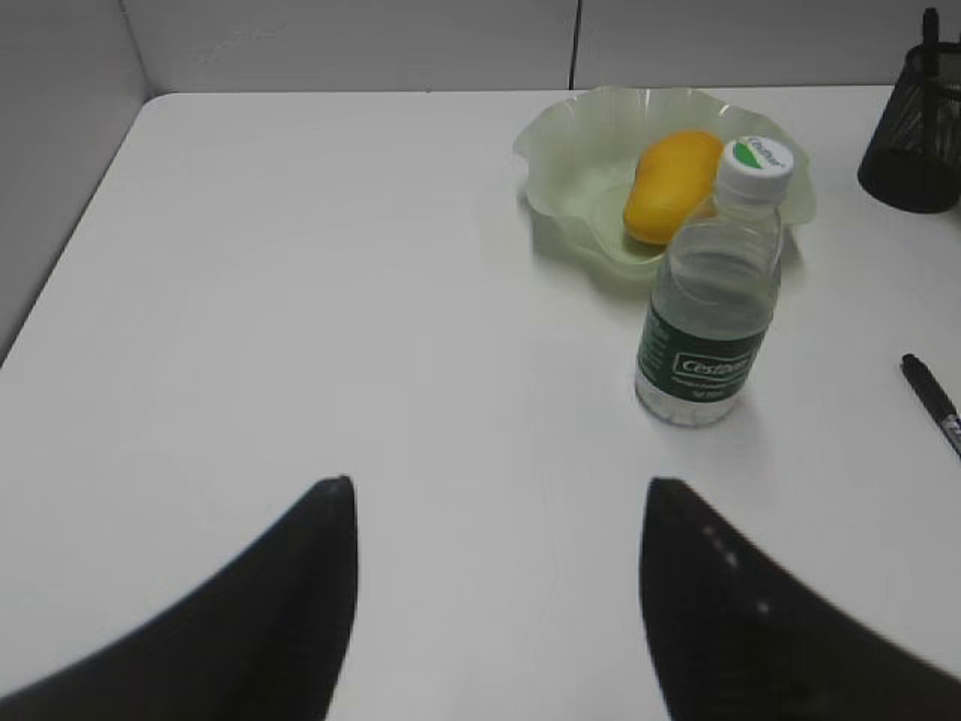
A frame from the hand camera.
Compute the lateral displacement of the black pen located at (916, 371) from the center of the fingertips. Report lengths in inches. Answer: My estimate is 10.3 in right.
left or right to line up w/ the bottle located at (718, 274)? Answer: right
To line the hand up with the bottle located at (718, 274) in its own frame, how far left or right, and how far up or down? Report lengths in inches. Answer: Shift 4.3 in right and 1.0 in down.
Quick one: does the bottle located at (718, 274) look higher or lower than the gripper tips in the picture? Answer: The bottle located at (718, 274) is higher in the picture.
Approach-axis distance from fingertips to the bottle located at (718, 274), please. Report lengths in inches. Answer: About 9.6 in, forward only.
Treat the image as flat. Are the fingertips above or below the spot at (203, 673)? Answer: In the image, the fingertips are above the spot at (203, 673).
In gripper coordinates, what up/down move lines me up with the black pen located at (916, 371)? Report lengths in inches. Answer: Move 4.3 in down.
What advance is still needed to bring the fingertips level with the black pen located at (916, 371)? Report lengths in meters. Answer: 0.320 m ahead.
